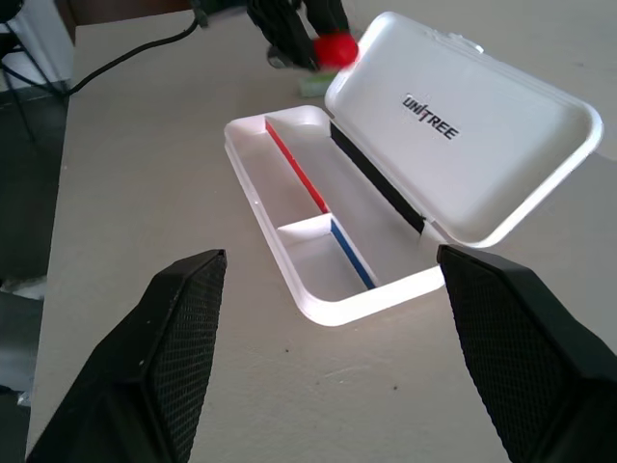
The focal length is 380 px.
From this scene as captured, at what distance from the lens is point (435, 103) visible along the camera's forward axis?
240 millimetres

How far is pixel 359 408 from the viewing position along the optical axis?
168 millimetres

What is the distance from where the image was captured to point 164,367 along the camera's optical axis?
2.43 inches

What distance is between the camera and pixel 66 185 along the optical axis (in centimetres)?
29.5

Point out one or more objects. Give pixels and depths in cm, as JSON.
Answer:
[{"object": "pencil case", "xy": [463, 145], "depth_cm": 21.9}]

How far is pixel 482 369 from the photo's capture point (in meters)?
0.079

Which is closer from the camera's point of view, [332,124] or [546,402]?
[546,402]

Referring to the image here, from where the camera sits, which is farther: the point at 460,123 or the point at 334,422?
the point at 460,123

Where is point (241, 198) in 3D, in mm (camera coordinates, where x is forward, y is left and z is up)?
(269, 45, 22)

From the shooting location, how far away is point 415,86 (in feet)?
0.835

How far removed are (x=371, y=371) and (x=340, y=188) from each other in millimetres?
130

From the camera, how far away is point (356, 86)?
0.301 m

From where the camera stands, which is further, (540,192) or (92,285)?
(92,285)

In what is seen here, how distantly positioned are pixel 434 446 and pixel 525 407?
10.6cm

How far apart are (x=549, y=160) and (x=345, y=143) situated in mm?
142

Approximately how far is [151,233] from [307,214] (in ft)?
0.340

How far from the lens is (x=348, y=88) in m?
0.308

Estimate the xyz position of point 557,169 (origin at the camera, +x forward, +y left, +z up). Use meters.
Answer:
(0.175, -0.117, 0.028)
